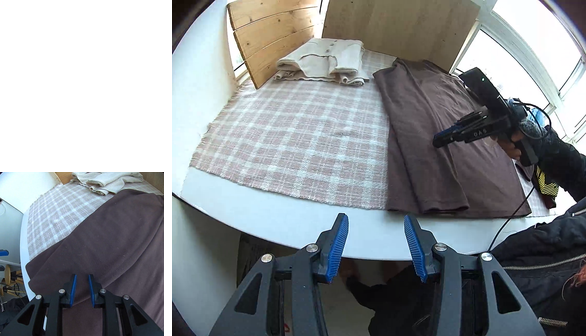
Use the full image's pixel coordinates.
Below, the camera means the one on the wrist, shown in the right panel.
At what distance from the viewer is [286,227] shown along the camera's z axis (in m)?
0.170

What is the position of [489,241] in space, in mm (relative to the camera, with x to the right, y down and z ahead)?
(220, 129, 232)

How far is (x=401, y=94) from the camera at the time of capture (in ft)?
1.103

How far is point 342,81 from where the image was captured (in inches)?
12.08

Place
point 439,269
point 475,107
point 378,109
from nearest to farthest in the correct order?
point 439,269
point 378,109
point 475,107

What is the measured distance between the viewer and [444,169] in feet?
0.834

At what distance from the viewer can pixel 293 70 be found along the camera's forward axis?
290 mm

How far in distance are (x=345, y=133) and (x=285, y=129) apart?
0.107 meters

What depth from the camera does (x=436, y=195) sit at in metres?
0.227

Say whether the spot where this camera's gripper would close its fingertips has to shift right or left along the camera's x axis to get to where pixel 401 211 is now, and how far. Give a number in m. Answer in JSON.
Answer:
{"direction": "right", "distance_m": 0.034}

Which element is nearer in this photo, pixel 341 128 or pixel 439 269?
pixel 439 269

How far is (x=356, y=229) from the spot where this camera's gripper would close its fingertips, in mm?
76

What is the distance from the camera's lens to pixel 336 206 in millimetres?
199

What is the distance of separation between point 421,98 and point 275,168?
1.144 feet

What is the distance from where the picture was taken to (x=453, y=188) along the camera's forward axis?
23.8 centimetres

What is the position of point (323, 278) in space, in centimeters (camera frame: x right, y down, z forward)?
(-2.5, 4.9, 6.0)

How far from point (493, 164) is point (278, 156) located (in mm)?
468

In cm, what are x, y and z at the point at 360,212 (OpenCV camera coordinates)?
(-2.2, 5.0, 20.4)

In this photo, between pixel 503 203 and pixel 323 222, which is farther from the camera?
pixel 503 203

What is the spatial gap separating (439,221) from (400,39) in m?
0.612

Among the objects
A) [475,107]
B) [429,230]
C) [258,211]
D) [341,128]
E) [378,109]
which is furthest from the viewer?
[475,107]

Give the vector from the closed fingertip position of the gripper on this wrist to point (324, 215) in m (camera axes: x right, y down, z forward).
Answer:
(-0.066, 0.017, 0.060)

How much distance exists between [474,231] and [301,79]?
1.625 feet

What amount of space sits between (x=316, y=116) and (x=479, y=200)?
34.6 centimetres

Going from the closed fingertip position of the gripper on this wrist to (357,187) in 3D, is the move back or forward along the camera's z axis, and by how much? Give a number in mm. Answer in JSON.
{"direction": "forward", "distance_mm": 89}

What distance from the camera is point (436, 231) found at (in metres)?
0.218
